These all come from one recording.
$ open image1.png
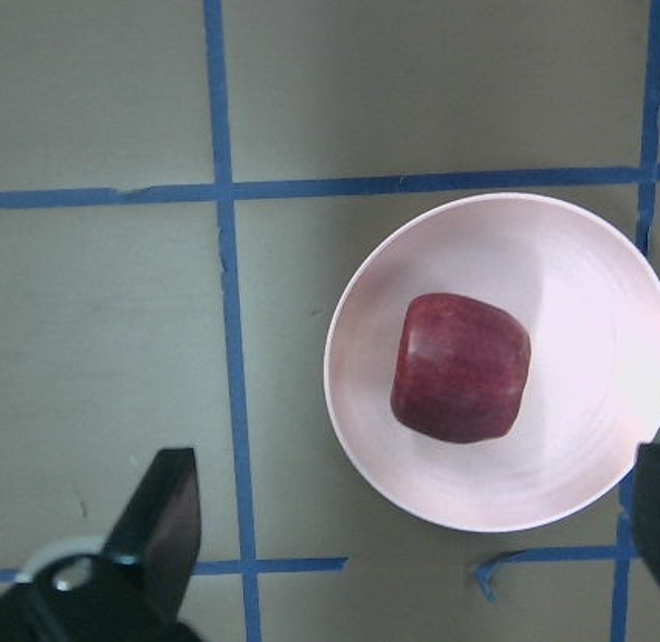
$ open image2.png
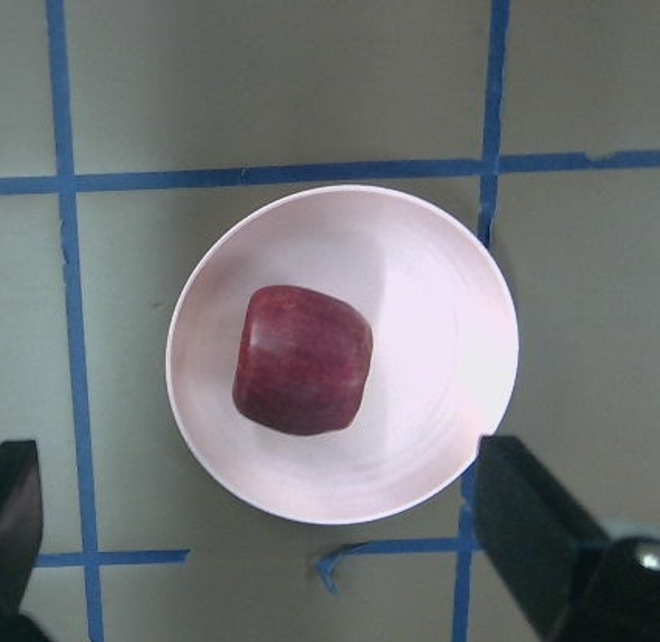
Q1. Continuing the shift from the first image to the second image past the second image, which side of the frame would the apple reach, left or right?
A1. left

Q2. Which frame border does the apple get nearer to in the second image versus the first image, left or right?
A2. left

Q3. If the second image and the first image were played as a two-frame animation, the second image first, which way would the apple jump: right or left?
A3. right

